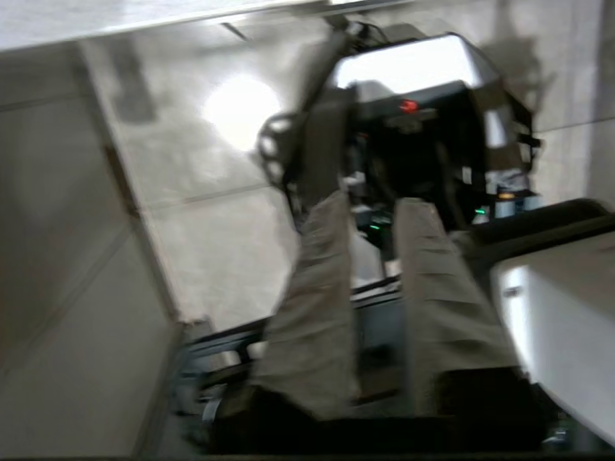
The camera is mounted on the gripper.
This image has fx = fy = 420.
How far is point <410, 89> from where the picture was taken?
91.6 centimetres
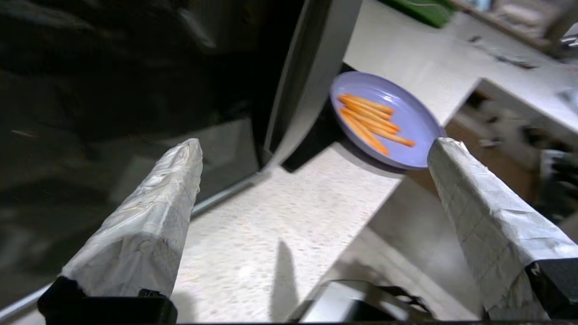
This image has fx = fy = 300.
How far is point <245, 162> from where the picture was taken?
29.4 centimetres
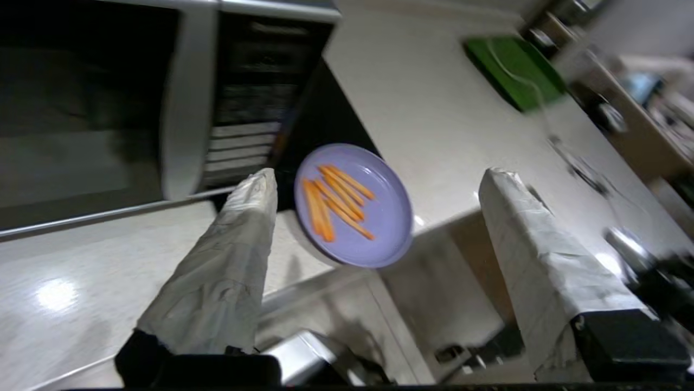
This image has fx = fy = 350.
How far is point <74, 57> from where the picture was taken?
22.2 centimetres
